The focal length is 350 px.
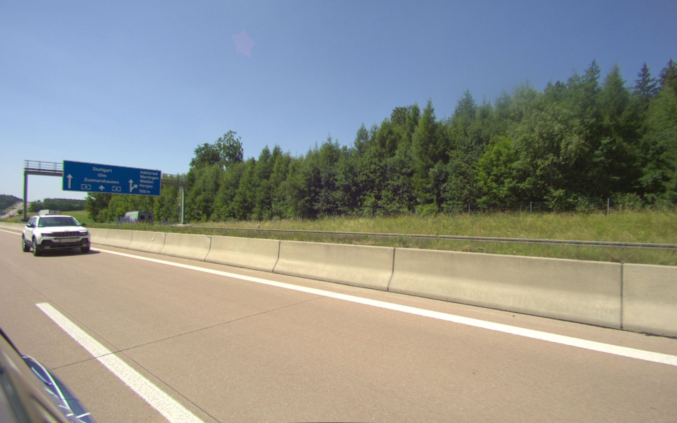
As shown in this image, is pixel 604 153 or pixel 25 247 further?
pixel 604 153

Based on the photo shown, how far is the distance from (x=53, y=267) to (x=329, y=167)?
41.3m

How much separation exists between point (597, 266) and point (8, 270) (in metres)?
14.0

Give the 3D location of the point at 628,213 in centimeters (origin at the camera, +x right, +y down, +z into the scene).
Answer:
(2104, 25, 2511)

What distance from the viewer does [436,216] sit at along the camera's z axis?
35903 millimetres

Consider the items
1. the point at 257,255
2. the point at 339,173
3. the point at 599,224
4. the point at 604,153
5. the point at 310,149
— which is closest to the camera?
the point at 257,255

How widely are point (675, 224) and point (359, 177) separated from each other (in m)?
28.5

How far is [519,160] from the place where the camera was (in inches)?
1242

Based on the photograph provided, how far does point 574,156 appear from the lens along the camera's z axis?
30.1 metres

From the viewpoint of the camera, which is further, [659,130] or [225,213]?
[225,213]

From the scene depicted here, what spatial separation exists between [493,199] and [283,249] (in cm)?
2941

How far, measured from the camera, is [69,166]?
4765 cm

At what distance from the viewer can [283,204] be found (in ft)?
179

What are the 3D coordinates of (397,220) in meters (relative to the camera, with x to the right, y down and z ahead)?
(6.18, 0.92, 33.86)

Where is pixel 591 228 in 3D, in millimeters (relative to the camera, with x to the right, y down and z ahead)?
(17031, 1164, 23159)

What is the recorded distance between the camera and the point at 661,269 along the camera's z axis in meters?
4.36

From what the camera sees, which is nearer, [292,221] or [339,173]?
[292,221]

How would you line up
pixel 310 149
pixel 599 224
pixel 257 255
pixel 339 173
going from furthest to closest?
pixel 310 149 → pixel 339 173 → pixel 599 224 → pixel 257 255

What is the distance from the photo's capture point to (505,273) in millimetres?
5535

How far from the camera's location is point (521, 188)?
30590 mm

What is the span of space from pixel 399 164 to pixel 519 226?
17.5 m

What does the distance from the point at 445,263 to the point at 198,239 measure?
883cm

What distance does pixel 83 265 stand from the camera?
35.9 feet
